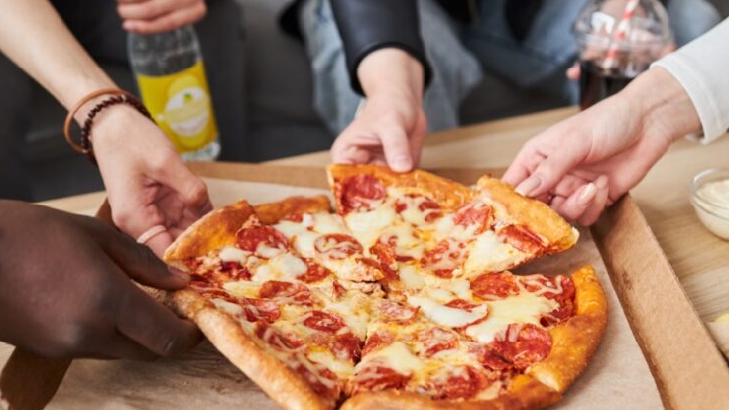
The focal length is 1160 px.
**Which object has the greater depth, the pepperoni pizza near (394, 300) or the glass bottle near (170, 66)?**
Farther: the glass bottle

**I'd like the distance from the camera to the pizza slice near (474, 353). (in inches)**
24.2 in, roughly.

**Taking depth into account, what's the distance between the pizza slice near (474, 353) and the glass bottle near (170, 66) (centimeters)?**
It's about 50.8 cm.

